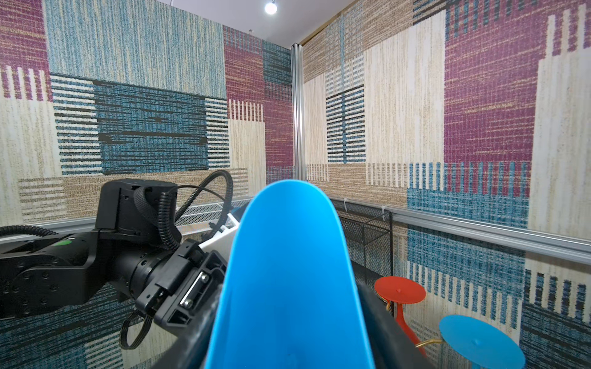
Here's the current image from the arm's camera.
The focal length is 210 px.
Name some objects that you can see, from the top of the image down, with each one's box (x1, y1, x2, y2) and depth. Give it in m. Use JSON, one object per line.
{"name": "red round stool", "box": [374, 276, 426, 345], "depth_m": 0.341}
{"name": "blue round stool", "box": [439, 315, 525, 369], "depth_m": 0.237}

